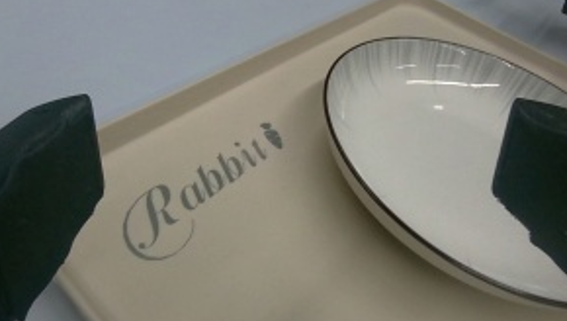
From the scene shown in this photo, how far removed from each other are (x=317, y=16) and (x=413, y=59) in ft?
0.333

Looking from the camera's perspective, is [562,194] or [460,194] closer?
[562,194]

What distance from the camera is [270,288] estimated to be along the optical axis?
169 millimetres

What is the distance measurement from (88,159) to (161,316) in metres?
0.091

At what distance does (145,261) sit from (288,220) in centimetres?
6.4

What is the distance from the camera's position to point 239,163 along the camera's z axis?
21.0cm

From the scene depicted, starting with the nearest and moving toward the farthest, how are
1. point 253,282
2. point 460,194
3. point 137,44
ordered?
point 253,282, point 460,194, point 137,44

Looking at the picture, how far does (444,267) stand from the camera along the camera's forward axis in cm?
16.7

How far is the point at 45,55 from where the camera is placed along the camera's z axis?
0.233m

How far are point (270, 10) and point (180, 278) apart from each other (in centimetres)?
23.7

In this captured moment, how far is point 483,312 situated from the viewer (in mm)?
185

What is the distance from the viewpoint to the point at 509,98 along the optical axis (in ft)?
0.910

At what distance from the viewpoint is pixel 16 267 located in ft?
0.199

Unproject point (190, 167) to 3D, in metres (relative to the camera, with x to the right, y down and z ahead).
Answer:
(-0.045, 0.003, 0.201)

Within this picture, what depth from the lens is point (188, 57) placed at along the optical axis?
10.35 inches

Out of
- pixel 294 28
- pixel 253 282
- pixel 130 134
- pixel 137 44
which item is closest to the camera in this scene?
pixel 253 282

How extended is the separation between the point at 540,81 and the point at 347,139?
0.141m

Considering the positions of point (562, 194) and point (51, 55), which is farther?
point (51, 55)

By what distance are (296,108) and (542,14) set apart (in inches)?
14.17

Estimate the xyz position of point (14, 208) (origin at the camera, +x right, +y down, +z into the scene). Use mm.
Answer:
(-39, 7, 60)

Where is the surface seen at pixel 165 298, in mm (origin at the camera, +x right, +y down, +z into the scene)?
(-43, 50, 156)

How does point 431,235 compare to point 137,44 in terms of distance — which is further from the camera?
point 137,44

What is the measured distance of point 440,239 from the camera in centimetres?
20.6
